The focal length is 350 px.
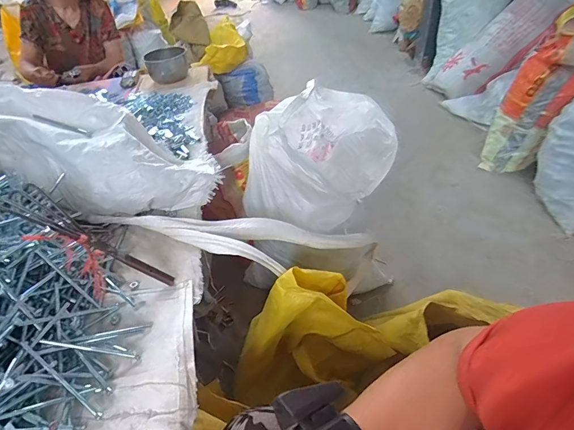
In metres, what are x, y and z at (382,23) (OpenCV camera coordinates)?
(0.629, -1.276, 2.392)

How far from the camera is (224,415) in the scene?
597 mm

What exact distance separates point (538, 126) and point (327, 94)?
0.866 metres

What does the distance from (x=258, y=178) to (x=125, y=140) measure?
0.329 metres

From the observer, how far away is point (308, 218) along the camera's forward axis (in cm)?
87.3

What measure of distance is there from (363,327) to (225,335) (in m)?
0.509

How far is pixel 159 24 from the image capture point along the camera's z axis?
7.314 feet

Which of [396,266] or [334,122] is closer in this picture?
[334,122]

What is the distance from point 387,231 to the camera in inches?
46.80

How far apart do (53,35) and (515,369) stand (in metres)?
1.730

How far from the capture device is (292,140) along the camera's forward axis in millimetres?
940

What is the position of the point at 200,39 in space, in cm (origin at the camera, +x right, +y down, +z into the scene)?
(-40.2, -80.7, 158.7)

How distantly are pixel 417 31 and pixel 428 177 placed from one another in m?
0.897

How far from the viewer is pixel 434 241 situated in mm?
1205

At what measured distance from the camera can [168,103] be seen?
1.042 m

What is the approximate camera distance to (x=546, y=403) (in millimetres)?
248

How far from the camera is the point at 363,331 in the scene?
68.2 centimetres

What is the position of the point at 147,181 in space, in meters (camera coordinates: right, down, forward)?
(-0.270, -0.064, 0.656)

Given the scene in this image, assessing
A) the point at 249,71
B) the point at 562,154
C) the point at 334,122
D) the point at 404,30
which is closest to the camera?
the point at 334,122

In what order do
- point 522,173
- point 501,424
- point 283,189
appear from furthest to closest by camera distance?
point 522,173, point 283,189, point 501,424

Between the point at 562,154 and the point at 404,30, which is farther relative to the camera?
the point at 404,30

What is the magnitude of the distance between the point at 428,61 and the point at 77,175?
182.4 cm
